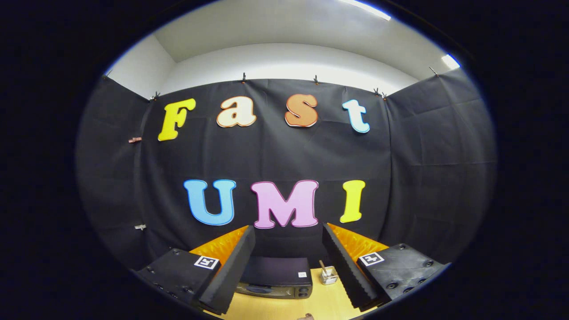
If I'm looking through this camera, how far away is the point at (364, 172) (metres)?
0.769 metres

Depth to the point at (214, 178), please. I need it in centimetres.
68.1 centimetres

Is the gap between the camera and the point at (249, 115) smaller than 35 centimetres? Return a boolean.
false

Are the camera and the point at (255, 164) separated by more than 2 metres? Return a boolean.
false

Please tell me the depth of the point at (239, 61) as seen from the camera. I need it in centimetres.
95.7 centimetres

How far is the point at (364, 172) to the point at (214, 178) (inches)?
33.4 inches

